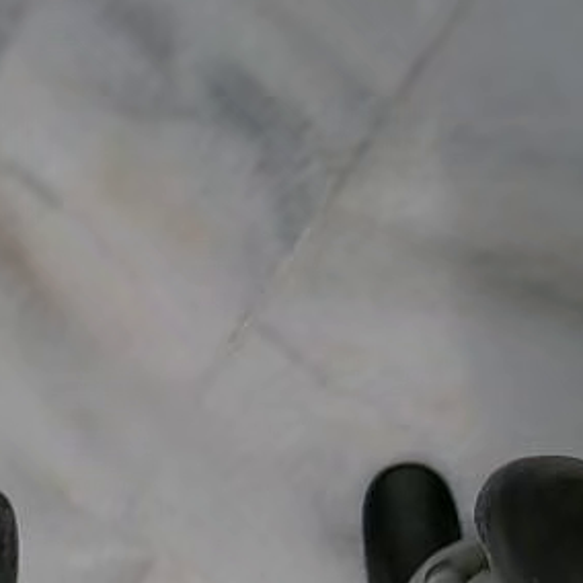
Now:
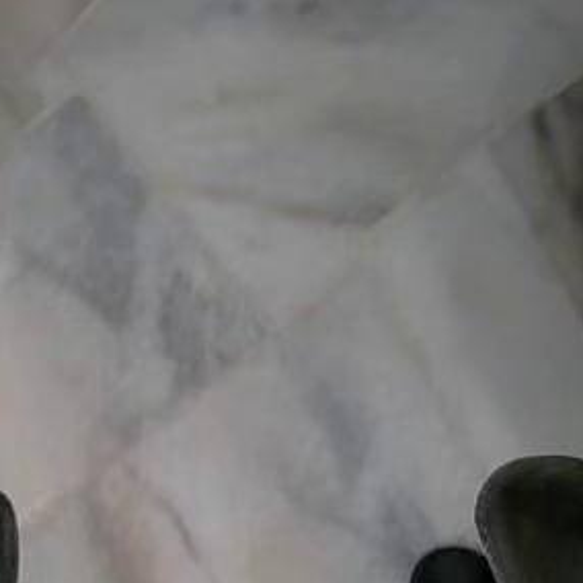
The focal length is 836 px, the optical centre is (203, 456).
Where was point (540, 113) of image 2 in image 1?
out of view
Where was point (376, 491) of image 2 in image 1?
[196, 74]
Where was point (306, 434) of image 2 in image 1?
[114, 49]
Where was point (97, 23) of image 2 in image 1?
out of view
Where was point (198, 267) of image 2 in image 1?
out of view
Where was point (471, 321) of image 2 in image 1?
out of view
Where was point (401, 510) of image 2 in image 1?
[224, 82]
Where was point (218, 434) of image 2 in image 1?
[35, 83]
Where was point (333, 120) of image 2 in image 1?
out of view
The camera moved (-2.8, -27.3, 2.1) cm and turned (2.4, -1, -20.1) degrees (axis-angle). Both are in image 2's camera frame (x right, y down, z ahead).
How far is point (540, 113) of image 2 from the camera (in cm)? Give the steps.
In image 1: out of view, so can't triangulate
Depth by eye: about 62.1 cm
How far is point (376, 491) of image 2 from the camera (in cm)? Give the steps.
In image 1: (196, 74)
Lens distortion: small
Without the rotation = (196, 74) rotated by (-2.4, 1, 20.1) degrees = (334, 137)
Parallax in y = 137 - 491 = -354 px
Pixels from centre = 137 - 456 = -319 px
Depth = (focal length * move down - pixels from centre * move ahead) / parallax = (836 * (-27.3) - (-319) * 2.1) / (-354) = (-22822.8 - (-669.9)) / (-354) = -22152.9 / (-354) = 62.6 cm
